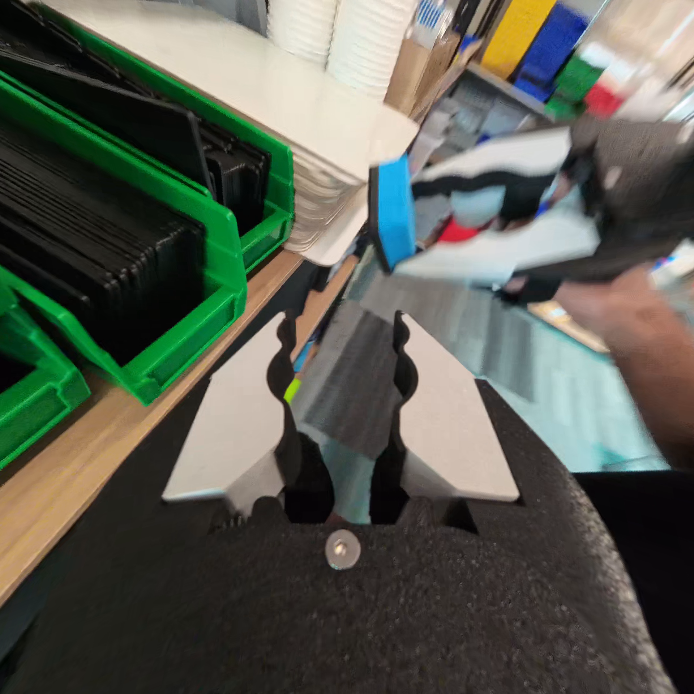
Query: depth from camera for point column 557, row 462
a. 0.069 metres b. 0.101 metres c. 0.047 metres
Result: a
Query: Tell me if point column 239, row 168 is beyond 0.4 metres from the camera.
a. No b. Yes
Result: a
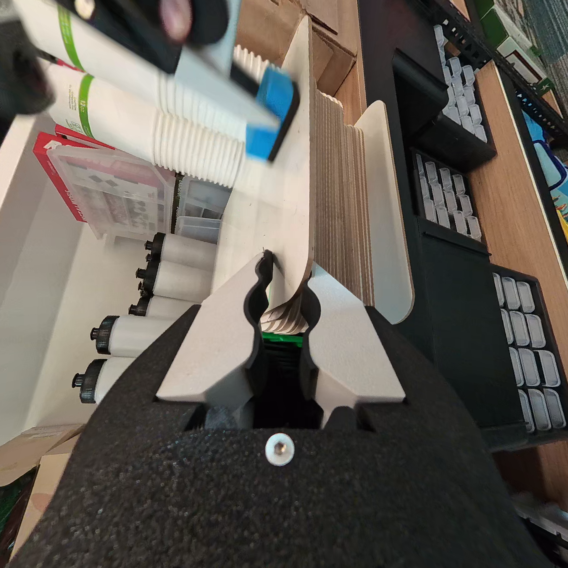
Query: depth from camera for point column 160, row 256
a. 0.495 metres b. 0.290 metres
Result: a
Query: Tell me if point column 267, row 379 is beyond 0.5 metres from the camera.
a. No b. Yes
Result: a
